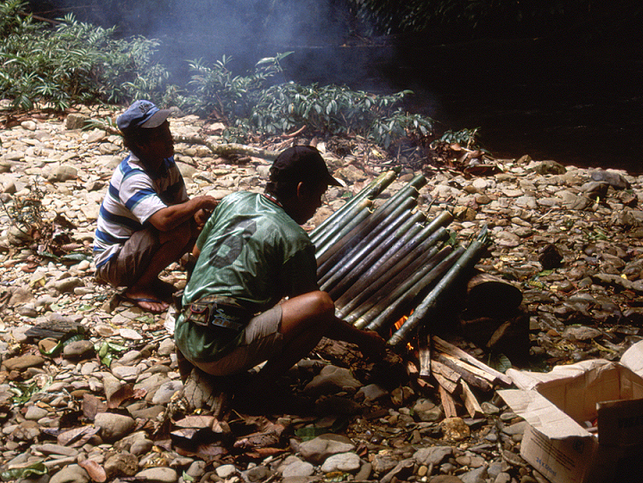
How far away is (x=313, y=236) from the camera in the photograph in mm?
3661

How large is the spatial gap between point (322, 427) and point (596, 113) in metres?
8.27

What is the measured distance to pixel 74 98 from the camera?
7.37 m

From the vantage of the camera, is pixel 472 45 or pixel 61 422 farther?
pixel 472 45

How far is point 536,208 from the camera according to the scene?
16.1ft

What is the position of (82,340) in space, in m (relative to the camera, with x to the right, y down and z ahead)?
(-1.37, 0.57, 2.85)

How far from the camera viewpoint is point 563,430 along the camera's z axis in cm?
176

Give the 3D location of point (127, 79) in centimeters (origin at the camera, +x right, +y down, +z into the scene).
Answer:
(-315, -263, 803)

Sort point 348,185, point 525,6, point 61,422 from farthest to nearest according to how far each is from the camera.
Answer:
point 525,6 > point 348,185 > point 61,422

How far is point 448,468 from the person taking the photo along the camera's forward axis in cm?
203

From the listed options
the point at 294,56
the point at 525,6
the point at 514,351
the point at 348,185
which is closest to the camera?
the point at 514,351

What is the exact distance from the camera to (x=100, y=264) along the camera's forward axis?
10.5ft

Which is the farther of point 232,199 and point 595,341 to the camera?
point 595,341

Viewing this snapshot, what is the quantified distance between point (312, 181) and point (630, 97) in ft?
28.2

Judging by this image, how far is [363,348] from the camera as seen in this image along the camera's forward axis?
2.58 m

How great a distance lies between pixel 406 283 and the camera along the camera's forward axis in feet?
9.67

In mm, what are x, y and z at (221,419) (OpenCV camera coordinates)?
(-458, 808, 2258)

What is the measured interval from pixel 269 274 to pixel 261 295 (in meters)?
0.11

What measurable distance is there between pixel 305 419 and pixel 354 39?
37.3ft

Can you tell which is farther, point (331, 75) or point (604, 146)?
point (331, 75)

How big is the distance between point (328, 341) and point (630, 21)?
9.29 m

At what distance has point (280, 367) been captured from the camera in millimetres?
2323

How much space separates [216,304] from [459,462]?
3.99ft
